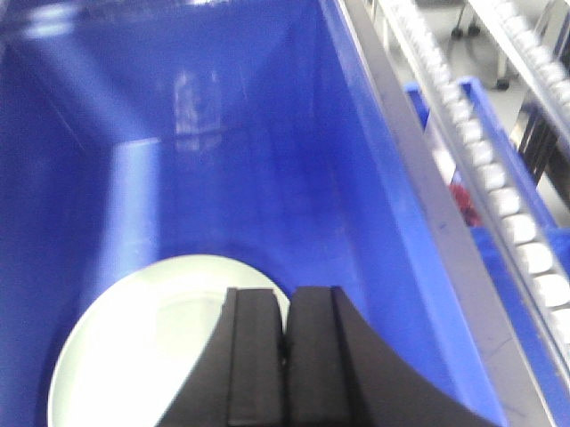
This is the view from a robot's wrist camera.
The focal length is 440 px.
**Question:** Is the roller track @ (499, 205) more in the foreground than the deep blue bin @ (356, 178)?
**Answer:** no

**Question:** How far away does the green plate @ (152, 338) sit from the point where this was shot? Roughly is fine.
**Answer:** 15 in

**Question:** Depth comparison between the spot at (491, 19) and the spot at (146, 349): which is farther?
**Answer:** the spot at (491, 19)

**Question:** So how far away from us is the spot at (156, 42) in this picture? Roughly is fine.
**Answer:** 17 in

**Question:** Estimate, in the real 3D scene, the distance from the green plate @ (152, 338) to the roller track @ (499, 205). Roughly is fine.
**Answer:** 15 in

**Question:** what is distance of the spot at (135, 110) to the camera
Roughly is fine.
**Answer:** 20 in

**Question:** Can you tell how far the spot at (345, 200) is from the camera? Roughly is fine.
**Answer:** 17 in

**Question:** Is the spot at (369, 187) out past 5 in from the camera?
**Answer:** yes

